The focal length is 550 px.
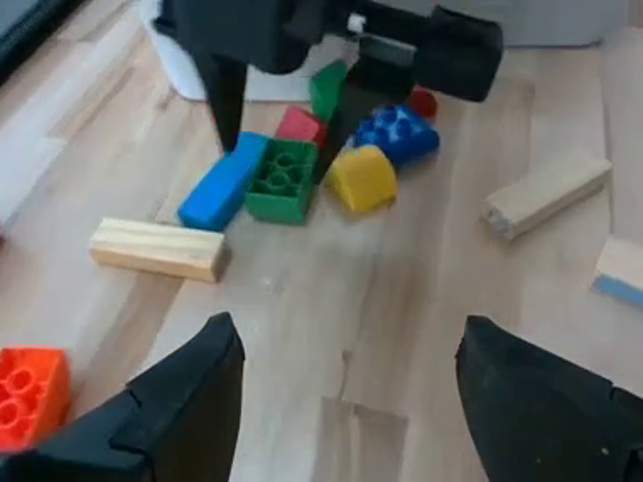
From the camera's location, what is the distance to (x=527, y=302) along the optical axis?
279 millimetres

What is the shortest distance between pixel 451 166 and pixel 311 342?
0.148 meters

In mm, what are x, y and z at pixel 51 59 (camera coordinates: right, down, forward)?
(-229, -153, 453)

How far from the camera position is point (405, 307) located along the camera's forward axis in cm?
28.1

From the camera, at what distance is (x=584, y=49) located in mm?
411

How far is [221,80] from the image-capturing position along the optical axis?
26.8 centimetres

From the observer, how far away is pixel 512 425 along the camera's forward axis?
83 millimetres

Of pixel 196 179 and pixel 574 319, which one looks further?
pixel 196 179

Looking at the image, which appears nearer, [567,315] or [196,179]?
[567,315]

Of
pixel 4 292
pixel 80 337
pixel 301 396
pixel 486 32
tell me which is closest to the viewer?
pixel 486 32

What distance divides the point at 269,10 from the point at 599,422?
15.6cm

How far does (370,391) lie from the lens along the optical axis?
0.833ft

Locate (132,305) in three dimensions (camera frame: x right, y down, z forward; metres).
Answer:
(-0.103, 0.035, 0.292)

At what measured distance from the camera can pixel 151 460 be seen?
56mm

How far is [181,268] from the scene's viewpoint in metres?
0.294

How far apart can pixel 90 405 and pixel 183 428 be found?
220 millimetres

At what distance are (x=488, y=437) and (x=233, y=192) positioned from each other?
0.250 meters

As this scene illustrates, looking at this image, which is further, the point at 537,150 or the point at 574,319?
the point at 537,150

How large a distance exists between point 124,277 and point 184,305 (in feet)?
0.142

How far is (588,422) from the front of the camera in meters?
0.066

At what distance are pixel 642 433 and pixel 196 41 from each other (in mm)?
185

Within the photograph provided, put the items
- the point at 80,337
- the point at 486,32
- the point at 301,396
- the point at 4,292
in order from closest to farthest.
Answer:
the point at 486,32, the point at 301,396, the point at 80,337, the point at 4,292

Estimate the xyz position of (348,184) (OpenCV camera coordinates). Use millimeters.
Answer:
(15, -32, 315)
